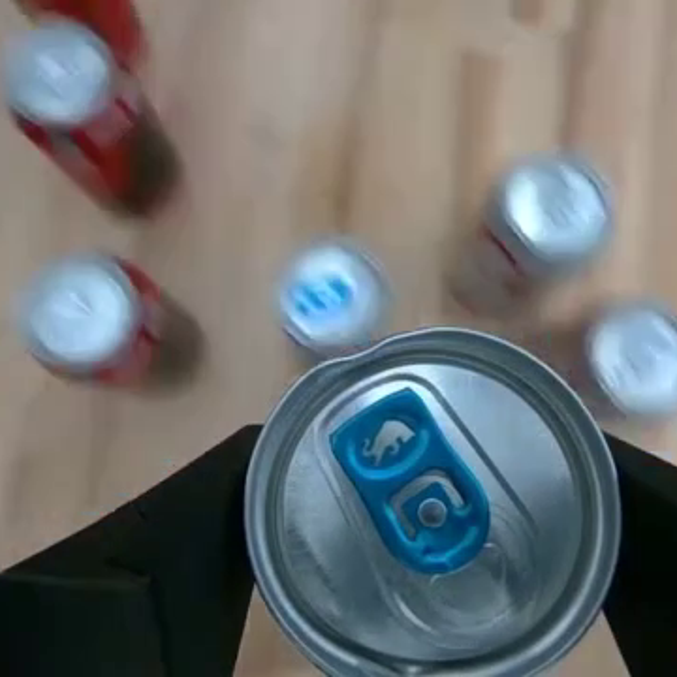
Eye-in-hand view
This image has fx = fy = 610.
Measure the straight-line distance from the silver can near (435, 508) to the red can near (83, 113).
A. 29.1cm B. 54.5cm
A. 29.1cm
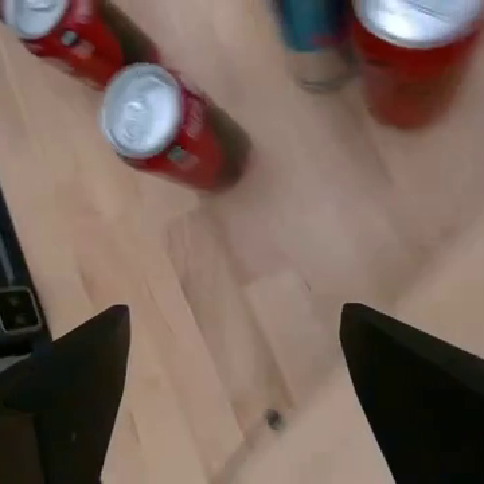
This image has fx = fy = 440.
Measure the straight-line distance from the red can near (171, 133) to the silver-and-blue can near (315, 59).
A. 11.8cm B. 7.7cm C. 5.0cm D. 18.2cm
A. 11.8cm
